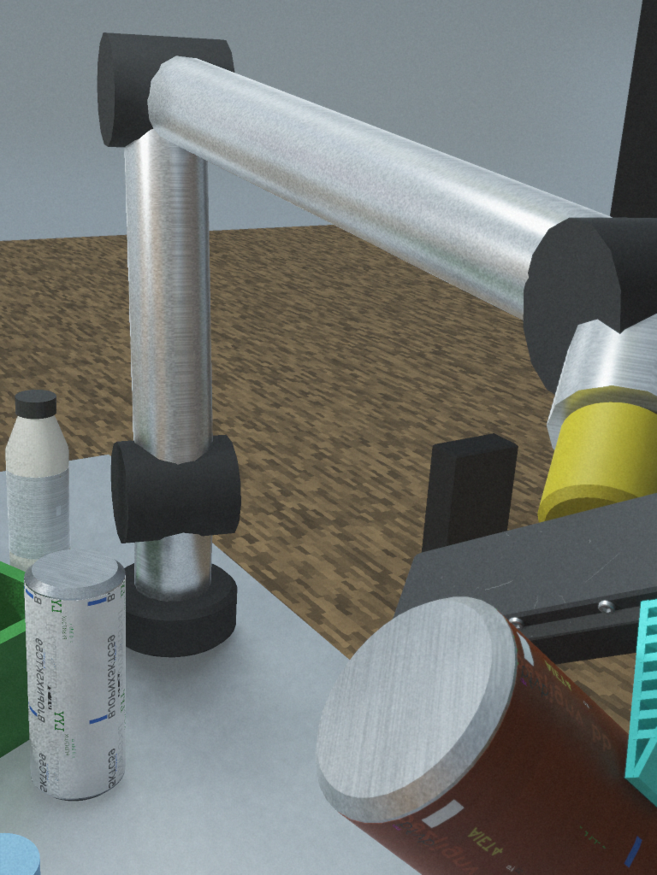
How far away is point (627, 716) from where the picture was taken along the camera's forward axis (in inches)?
73.46

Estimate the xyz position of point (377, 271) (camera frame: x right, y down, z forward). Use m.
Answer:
(0.223, -0.753, 5.073)

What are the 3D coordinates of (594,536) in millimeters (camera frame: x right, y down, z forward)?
(84, 31, 355)

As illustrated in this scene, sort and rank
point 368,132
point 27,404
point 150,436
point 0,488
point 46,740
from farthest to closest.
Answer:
point 0,488
point 27,404
point 150,436
point 46,740
point 368,132

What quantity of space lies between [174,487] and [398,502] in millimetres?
1929

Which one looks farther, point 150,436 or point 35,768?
point 150,436

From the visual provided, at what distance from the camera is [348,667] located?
0.313 meters

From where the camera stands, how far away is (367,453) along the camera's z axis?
2926 millimetres

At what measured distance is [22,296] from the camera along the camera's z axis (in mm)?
4226

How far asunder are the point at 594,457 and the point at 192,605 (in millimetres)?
451

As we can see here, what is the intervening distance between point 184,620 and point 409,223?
35.8 cm

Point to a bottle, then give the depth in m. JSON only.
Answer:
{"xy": [37, 481], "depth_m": 0.836}

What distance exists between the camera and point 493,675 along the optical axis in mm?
271

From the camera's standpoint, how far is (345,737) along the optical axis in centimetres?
29.4

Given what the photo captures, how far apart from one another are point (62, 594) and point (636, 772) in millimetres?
359

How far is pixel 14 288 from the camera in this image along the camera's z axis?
434.2 cm

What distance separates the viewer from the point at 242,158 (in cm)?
61.5

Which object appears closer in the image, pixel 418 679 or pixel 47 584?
pixel 418 679
